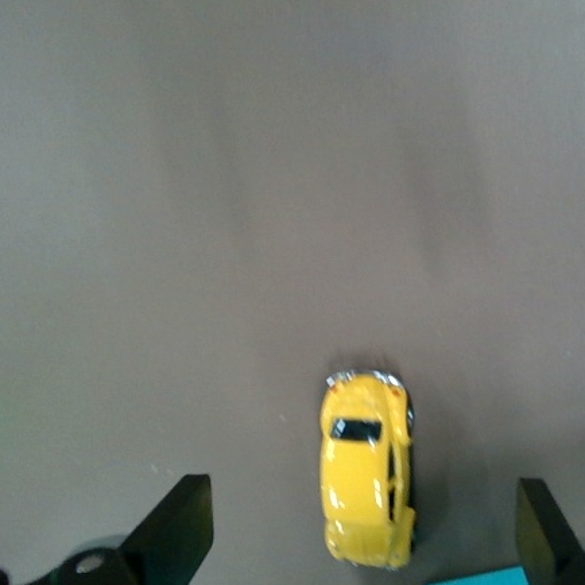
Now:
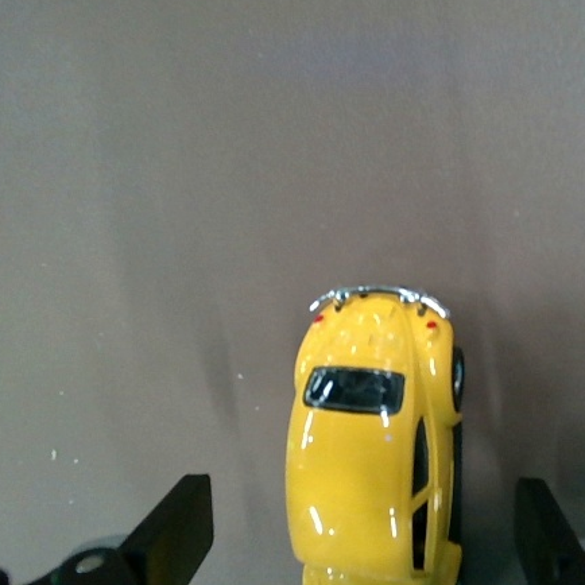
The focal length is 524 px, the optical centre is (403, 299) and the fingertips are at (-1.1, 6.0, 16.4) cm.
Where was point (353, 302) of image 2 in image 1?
[352, 380]
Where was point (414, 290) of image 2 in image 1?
[384, 372]
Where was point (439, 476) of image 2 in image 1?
[402, 473]
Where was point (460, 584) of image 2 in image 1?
[415, 530]
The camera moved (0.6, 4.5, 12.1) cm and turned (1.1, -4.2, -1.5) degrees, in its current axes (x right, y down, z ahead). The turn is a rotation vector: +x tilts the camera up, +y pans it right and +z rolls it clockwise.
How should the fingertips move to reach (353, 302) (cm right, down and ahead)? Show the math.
Match in image 1: (352, 380)
Lens distortion: small
Corrected for the turn = (352, 380) rotated by (-1.1, 4.2, 1.5) degrees = (388, 389)
Shift in y = 389 - 302 = 87 px
Pixels from centre = 389 - 299 = 90 px
Depth = (focal length * move down - pixels from centre * move ahead) / shift = (524 * 4.5 - 90 * 12.1) / 87 = (2358 - 1089) / 87 = 1269 / 87 = 14.6 cm
Right of the camera = (x - centre x) * depth / focal length = (353 - 403) * 14.6 / 524 = -1.4 cm
Down from the camera = (y - centre y) * depth / focal length = (302 - 299) * 14.6 / 524 = 0.1 cm
Offset = (right, down, depth) - fingertips = (-1.4, 0.1, 14.6) - (-1.1, 6.0, 16.4) = (-0.3, -5.9, -1.8) cm
Between the fingers? no
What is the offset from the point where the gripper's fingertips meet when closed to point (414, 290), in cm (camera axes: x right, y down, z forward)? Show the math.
Match in image 1: (384, 372)
Lens distortion: small
Corrected for the turn = (384, 372) rotated by (-1.1, 4.2, 1.5) degrees = (420, 382)
Shift in y = 382 - 290 = 92 px
Pixels from centre = 382 - 299 = 83 px
Depth = (focal length * move down - pixels from centre * move ahead) / shift = (524 * 4.5 - 83 * 12.1) / 92 = (2358 - 1004.3) / 92 = 1353.7 / 92 = 14.7 cm
Right of the camera = (x - centre x) * depth / focal length = (414 - 403) * 14.7 / 524 = 0.3 cm
Down from the camera = (y - centre y) * depth / focal length = (290 - 299) * 14.7 / 524 = -0.3 cm
Offset = (right, down, depth) - fingertips = (0.3, -0.3, 14.7) - (-1.1, 6.0, 16.4) = (1.4, -6.3, -1.7) cm
Between the fingers? no
